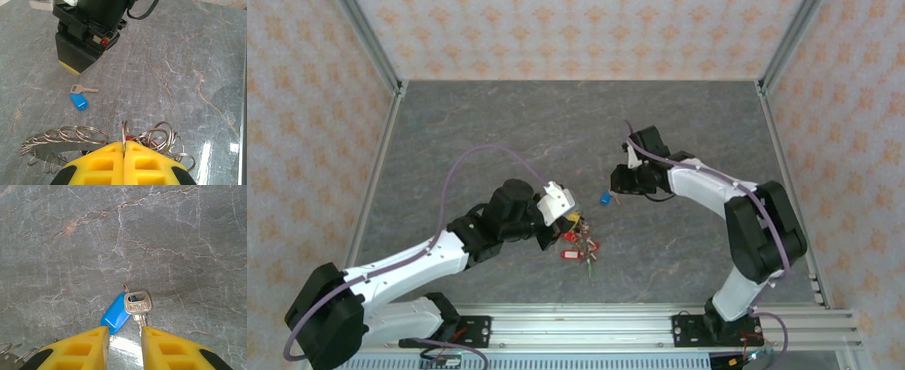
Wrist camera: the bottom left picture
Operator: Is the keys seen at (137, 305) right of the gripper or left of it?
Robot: The keys seen at (137, 305)? right.
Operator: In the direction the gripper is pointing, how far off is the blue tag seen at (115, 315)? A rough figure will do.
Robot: It's 5 centimetres.
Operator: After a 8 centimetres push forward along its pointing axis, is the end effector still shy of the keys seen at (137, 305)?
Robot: no
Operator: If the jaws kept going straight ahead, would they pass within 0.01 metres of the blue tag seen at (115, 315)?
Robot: no
